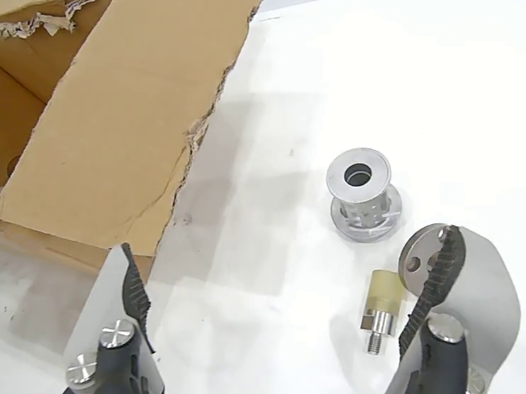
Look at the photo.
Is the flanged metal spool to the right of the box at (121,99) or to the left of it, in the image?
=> right
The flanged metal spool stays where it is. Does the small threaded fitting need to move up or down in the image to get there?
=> up
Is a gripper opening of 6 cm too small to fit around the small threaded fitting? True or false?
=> False
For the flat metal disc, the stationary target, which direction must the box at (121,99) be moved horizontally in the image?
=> right
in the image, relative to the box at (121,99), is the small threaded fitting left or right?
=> right
